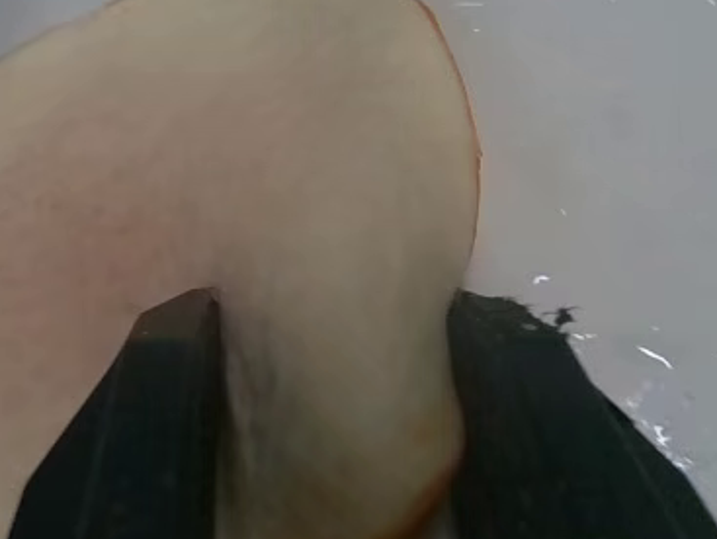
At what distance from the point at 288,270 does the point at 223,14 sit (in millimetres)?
50

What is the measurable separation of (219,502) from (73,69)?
7.9 cm

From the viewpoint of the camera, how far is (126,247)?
0.108m

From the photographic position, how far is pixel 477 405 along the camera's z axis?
82 mm

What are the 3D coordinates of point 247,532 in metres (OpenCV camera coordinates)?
(-0.012, 0.029, 0.083)

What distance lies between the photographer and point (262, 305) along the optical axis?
0.095 m

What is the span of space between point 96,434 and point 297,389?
1.01 inches

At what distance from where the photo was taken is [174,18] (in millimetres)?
124

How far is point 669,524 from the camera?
2.64 inches

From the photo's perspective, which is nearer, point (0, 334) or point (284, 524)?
point (284, 524)

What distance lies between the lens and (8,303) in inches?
4.23

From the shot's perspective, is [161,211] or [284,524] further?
[161,211]

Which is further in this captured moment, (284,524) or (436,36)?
(436,36)

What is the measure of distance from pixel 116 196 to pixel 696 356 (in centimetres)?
8.3

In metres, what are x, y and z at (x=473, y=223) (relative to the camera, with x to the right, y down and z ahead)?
(0.015, -0.006, 0.107)

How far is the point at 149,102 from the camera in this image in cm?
11.7

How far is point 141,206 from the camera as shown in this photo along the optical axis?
11.0 centimetres

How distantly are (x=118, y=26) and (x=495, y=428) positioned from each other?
0.303 feet

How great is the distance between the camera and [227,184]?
0.107 metres

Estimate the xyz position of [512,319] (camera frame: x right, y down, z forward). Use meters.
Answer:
(0.017, 0.006, 0.092)
